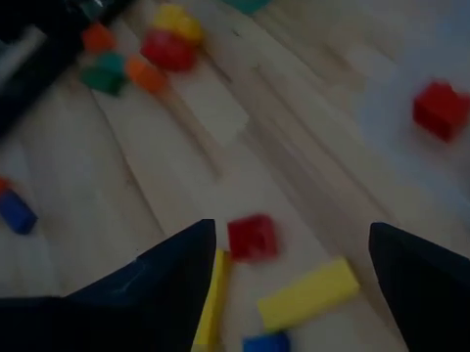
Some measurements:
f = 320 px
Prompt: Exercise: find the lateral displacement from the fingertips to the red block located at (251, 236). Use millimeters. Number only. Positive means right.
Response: -23

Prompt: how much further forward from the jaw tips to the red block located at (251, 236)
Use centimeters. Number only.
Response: 11.4

